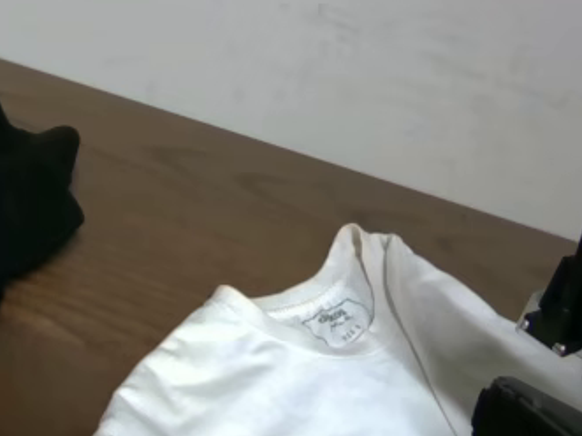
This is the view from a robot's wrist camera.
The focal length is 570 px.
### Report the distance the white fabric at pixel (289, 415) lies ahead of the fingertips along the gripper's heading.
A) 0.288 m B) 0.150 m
B

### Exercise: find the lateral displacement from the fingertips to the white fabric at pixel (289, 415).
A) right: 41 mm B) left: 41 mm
A

